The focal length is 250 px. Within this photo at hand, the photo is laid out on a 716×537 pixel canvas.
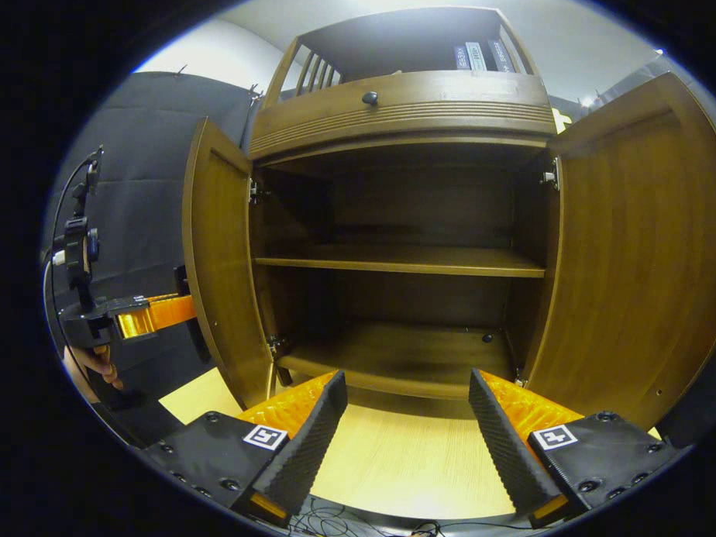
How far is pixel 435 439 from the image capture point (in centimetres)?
37.1

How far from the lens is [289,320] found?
603 millimetres

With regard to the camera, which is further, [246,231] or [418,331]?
[418,331]

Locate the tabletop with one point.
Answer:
(407, 466)

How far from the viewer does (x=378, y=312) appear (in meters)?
0.780

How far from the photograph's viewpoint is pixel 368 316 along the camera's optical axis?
2.623 feet

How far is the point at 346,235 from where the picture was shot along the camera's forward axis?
2.453 ft

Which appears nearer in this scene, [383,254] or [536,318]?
[536,318]

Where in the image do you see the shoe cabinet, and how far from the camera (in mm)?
(407,110), 308 mm

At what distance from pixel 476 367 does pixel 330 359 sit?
34.3 centimetres

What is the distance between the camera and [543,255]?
0.308m

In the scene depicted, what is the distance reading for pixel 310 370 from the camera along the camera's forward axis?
51.6 centimetres

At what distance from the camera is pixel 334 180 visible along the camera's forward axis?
0.723 meters

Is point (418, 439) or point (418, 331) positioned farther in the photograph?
point (418, 331)

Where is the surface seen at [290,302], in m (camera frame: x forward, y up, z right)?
(0.608, -0.095, -0.172)

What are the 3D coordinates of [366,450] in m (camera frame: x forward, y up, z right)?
(0.361, -0.400, -0.008)

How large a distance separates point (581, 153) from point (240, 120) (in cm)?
126.4

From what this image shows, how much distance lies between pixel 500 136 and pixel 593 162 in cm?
16.2

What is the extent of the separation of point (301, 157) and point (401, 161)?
231 mm
